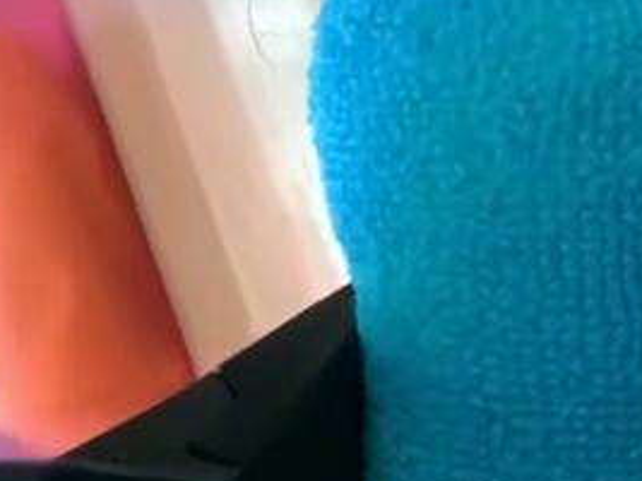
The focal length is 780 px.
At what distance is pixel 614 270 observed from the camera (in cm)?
7.9

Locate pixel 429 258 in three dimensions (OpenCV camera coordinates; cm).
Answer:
(1.2, 0.2, 8.4)

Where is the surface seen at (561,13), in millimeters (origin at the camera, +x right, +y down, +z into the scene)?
(25, -24, 78)

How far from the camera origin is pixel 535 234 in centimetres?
8.0

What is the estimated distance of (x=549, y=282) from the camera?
0.264 feet

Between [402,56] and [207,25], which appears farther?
[207,25]

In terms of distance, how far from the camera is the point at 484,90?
0.081 meters

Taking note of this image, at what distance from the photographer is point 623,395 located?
0.080m

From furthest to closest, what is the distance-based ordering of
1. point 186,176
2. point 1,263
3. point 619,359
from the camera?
1. point 1,263
2. point 186,176
3. point 619,359

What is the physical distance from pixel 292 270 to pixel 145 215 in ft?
0.351

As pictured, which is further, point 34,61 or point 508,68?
point 34,61

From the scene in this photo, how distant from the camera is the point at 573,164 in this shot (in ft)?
0.258

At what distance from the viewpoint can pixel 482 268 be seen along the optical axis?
82 mm

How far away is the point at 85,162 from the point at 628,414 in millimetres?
259

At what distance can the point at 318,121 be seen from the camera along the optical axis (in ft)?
0.300

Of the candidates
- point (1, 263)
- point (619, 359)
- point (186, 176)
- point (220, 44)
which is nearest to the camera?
point (619, 359)

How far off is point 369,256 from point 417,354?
0.012 m

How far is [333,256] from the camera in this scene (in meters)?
0.182

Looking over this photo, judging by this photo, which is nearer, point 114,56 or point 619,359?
point 619,359

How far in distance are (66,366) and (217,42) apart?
13.6 centimetres

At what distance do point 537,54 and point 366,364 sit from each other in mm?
40

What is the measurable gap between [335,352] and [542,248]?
24mm

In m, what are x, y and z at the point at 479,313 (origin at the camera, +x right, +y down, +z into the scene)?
(0.017, 0.008, 0.083)
